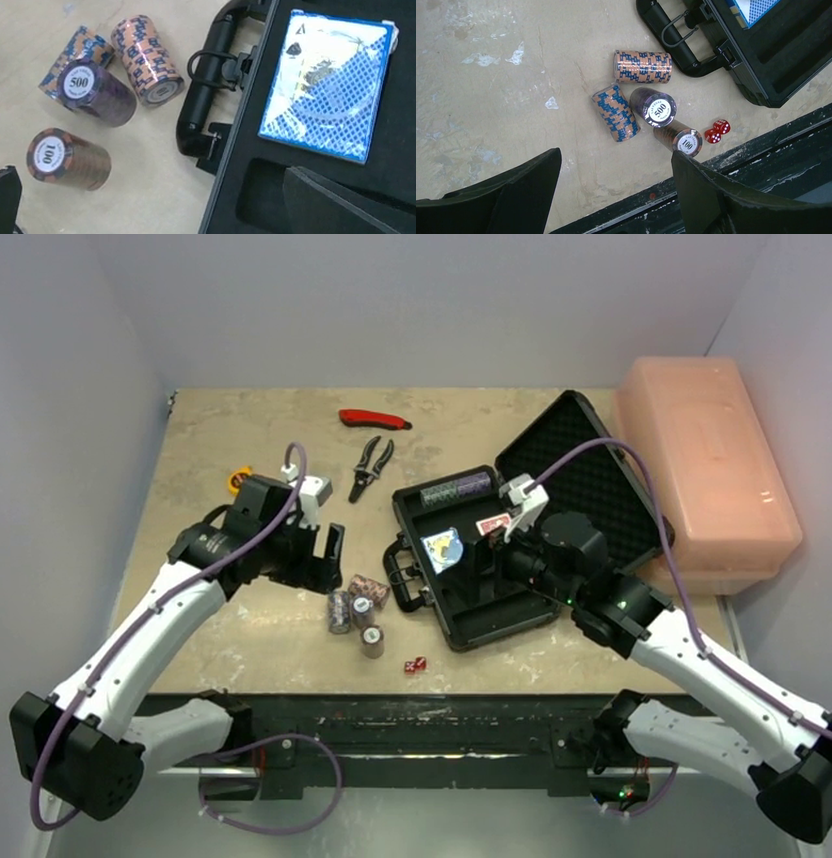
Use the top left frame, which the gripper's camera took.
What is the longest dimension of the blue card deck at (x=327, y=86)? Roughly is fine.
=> approx. 0.09 metres
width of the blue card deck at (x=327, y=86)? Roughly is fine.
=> approx. 0.06 metres
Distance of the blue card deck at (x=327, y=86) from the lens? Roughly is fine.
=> approx. 0.29 metres
